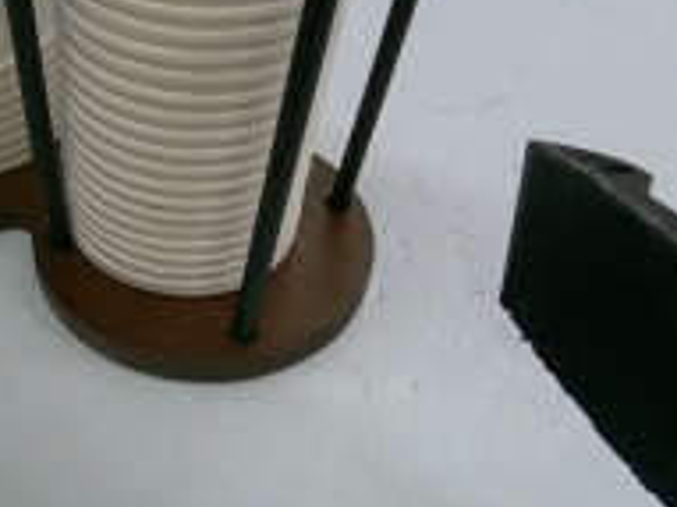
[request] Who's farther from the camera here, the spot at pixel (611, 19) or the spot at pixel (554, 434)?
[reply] spot at pixel (611, 19)
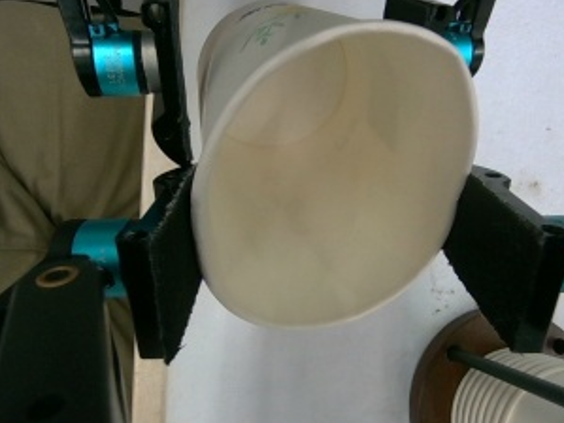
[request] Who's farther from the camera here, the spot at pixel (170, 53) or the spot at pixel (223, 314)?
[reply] spot at pixel (223, 314)
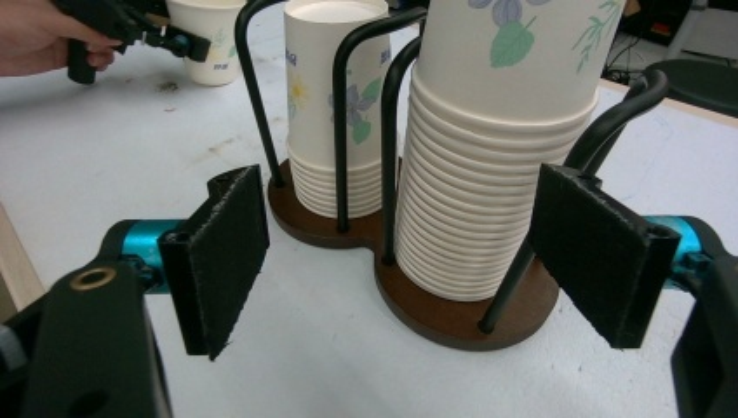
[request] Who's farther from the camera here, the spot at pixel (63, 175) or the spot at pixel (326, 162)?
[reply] spot at pixel (63, 175)
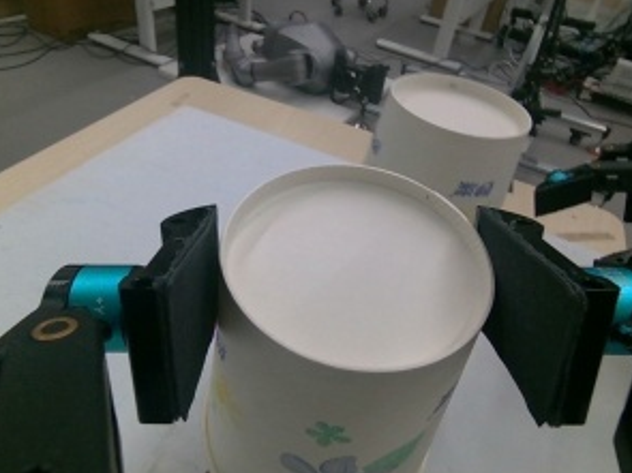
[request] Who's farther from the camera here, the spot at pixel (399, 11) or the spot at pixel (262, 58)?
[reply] spot at pixel (399, 11)
